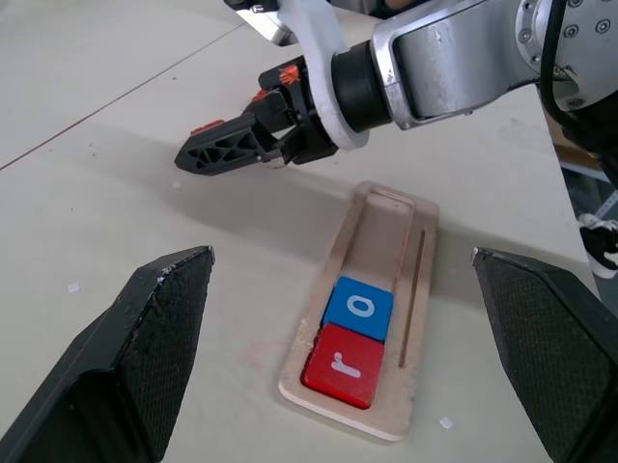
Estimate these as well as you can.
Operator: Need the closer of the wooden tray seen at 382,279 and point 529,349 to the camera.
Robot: Should be point 529,349.
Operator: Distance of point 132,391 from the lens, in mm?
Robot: 61 millimetres, roughly.
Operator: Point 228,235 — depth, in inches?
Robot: Close to 8.8 inches.
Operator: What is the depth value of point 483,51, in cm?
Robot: About 17.1 centimetres from the camera.
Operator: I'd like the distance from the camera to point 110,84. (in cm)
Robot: 31.0 centimetres from the camera.
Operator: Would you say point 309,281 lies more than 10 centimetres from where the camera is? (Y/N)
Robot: Y.
